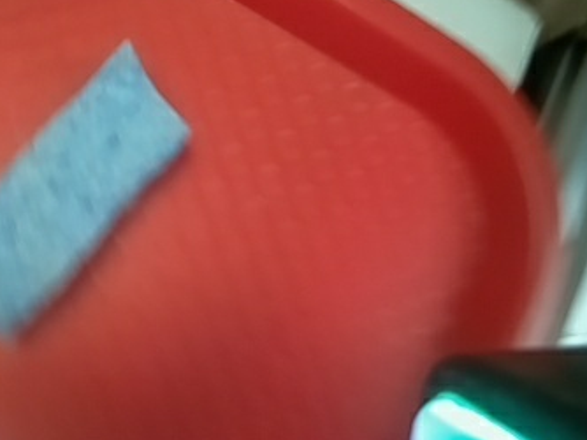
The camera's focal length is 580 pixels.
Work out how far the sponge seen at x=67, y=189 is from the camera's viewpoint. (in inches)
That's 5.1 inches.
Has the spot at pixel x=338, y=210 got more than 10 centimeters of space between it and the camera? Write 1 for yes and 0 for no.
1
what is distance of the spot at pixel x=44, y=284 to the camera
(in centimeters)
12.4 centimeters or so.
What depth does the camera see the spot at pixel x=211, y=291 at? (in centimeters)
Its depth is about 15.5 centimeters.
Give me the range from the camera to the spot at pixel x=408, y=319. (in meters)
The depth is 0.173 meters.
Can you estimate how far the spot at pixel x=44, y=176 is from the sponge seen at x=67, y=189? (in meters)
Approximately 0.006 meters.
